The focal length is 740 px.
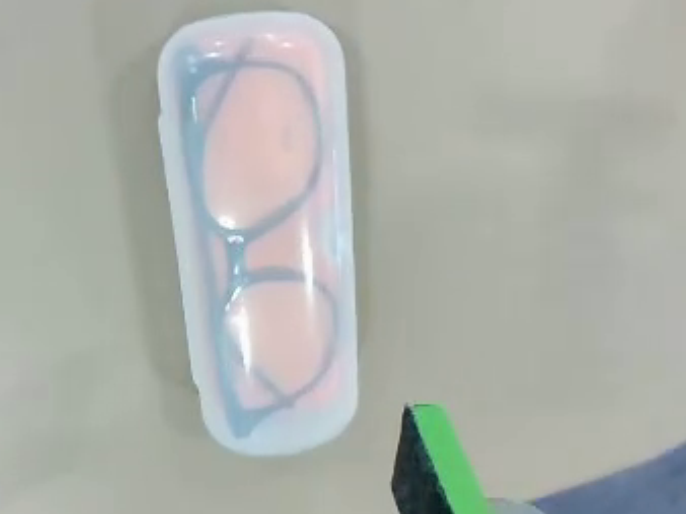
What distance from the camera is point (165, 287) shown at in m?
0.273

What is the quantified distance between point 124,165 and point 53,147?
2.6cm

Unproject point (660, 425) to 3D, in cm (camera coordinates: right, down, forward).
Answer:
(17.2, 9.0, 36.3)

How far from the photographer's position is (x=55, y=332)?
0.270 m

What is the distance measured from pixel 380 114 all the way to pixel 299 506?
0.182m

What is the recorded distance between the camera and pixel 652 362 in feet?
1.126

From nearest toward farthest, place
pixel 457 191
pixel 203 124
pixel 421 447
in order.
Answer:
pixel 421 447
pixel 203 124
pixel 457 191

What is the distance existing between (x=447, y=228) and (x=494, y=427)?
106 millimetres

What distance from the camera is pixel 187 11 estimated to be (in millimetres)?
236

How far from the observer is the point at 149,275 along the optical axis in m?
0.269

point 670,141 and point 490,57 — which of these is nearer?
point 490,57

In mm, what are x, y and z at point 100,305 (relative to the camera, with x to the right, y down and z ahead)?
(-92, 19, 270)

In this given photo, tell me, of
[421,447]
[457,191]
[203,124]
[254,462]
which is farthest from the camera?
[254,462]

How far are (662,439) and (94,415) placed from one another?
0.292m

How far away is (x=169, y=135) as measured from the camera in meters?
0.250

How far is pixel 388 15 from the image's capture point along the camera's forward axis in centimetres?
25.2

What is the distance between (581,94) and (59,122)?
0.654 feet

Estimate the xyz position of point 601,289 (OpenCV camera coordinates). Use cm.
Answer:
(11.7, 1.5, 31.8)

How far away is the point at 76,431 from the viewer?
0.289m

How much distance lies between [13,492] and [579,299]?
10.52 inches

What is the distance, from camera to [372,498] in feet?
1.101

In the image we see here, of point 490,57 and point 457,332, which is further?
point 457,332
